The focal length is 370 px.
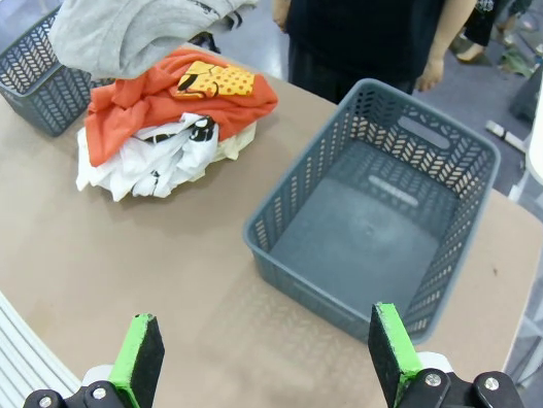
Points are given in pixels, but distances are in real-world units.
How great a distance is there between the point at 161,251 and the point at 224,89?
244mm

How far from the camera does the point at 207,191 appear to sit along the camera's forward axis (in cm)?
55.8

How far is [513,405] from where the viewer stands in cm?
7.3

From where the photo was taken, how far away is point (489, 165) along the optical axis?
44.5 cm

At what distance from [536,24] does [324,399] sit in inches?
133.85

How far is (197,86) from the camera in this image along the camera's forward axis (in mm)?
498

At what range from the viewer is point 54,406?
0.077 metres

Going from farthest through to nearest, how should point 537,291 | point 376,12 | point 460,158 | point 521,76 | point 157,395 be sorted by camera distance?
point 521,76 > point 537,291 > point 376,12 > point 460,158 > point 157,395

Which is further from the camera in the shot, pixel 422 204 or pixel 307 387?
pixel 422 204

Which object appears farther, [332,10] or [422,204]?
[332,10]

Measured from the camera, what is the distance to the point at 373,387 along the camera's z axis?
420 millimetres

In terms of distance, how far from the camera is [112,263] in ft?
1.649

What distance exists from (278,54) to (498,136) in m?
1.297

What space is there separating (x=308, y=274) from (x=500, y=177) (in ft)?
5.149

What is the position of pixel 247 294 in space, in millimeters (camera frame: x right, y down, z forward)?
(-31, 118, 482)

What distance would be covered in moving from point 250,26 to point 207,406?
220.8cm

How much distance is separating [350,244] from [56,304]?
437 mm

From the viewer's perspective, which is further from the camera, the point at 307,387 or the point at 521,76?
the point at 521,76

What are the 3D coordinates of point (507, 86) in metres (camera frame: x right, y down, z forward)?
(1.480, -0.765, 1.959)

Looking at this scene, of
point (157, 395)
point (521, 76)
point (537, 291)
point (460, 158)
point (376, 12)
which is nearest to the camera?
point (157, 395)

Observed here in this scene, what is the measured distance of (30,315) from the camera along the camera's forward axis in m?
0.462

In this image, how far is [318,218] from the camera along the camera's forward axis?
0.530 metres

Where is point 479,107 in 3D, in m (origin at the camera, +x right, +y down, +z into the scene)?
(1.172, -0.559, 1.851)
